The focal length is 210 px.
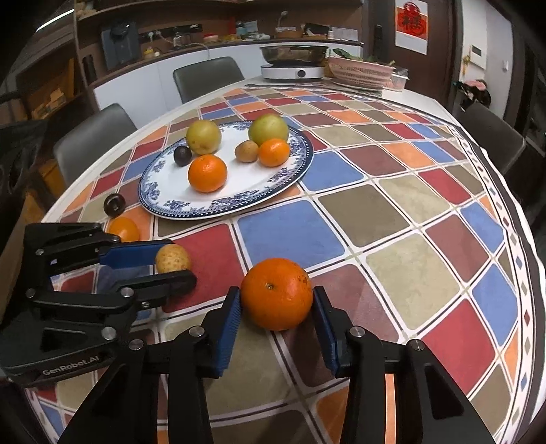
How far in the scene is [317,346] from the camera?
11.0cm

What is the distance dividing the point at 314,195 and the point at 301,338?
0.129m

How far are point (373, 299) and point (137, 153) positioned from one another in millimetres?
425

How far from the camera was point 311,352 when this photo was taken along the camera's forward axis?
108 millimetres

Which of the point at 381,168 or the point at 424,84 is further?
the point at 424,84

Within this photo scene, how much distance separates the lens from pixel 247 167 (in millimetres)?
227

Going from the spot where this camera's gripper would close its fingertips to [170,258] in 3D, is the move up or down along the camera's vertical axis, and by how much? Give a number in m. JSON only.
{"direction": "up", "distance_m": 0.022}

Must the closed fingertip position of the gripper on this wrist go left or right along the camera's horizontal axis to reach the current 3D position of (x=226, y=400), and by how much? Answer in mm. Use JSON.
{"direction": "left", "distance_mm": 30}

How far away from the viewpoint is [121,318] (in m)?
0.074

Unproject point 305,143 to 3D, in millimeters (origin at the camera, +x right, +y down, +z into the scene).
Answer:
(35, -111, 235)

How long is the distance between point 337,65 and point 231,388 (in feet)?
2.509

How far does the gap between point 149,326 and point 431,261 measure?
225 mm

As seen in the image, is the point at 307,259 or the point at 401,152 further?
the point at 401,152

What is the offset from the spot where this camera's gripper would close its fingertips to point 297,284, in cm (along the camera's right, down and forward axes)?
(0.9, -1.2, -2.8)

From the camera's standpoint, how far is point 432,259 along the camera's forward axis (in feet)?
0.459

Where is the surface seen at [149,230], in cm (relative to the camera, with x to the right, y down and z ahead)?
(-12.5, -0.5, 18.0)

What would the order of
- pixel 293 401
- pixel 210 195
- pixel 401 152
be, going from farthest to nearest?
pixel 401 152 → pixel 210 195 → pixel 293 401

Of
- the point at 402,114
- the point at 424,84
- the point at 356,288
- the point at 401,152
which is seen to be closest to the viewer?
the point at 356,288

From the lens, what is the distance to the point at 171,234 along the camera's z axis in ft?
0.574

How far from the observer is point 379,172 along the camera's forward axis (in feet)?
0.709

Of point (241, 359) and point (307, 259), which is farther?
point (307, 259)

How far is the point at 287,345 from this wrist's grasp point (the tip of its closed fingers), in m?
0.033

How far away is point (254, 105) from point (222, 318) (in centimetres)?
45.8

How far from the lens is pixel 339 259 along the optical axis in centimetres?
14.8

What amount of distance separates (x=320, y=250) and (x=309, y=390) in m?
0.098

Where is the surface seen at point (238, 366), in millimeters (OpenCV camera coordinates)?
(-22, 77, 105)

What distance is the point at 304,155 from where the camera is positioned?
216 mm
